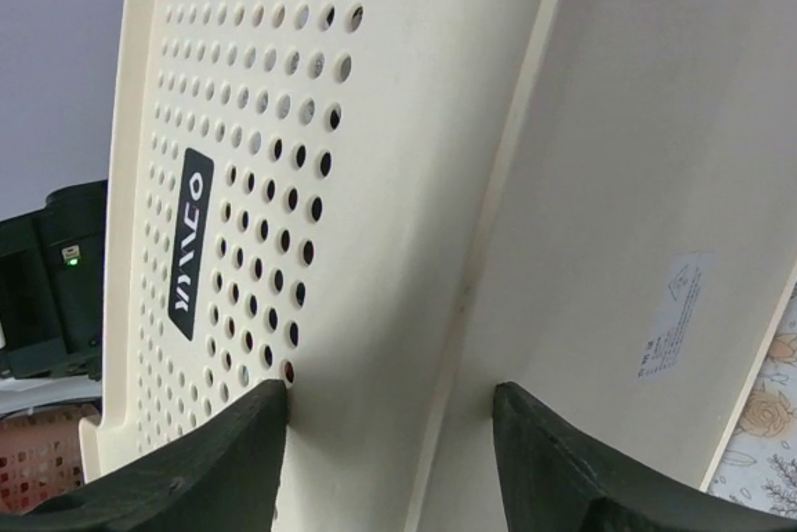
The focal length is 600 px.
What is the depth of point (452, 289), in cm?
11.8
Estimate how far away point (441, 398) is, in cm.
12.4
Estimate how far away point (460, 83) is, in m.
0.11
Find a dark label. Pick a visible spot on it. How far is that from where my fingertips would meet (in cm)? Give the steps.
Where the fingertips would meet: at (389, 392), depth ≈ 14.9 cm
Dark label: at (198, 163), depth ≈ 20.0 cm
Forward = object depth - fingertip depth = 20.0 - 14.9 = 5.1 cm
Right of the fingertips ≈ -6.4 cm
Down from the fingertips ≈ -7.0 cm
Total distance = √(forward² + right² + down²) = √(5.1² + (-6.4)² + (-7.0)²) = 10.8 cm
